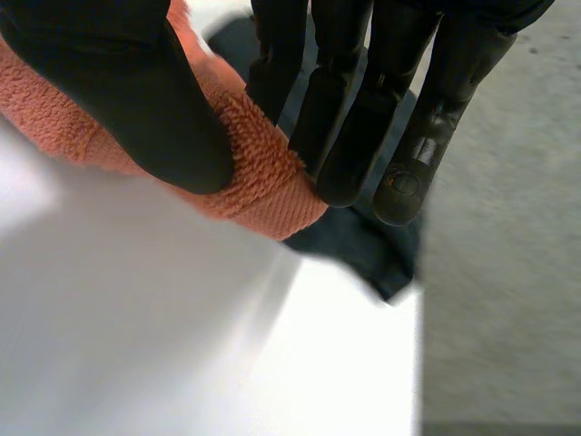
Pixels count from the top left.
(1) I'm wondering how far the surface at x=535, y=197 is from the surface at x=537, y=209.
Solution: 2.7 centimeters
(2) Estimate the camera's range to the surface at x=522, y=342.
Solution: 84.6 centimeters
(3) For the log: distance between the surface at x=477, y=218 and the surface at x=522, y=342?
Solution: 37.1 centimeters
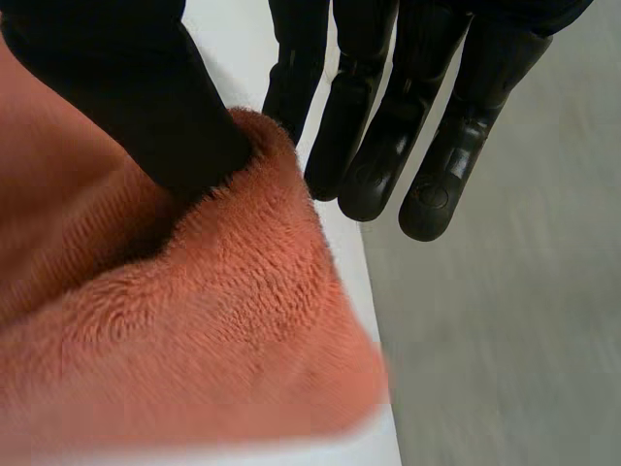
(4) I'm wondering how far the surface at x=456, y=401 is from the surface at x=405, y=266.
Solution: 23.5 centimeters
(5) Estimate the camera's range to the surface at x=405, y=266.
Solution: 70.3 centimeters
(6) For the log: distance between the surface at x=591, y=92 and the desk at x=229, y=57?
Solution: 61.1 centimeters
